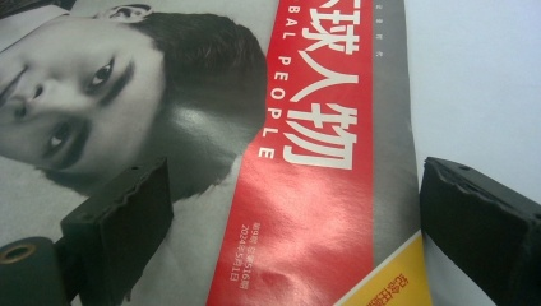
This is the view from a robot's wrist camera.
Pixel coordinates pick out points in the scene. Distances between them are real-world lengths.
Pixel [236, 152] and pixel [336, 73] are 5.4 centimetres apart.
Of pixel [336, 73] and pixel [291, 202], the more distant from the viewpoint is pixel [336, 73].
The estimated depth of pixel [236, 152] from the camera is 10.1 centimetres.
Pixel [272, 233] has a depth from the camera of 8.6 centimetres.
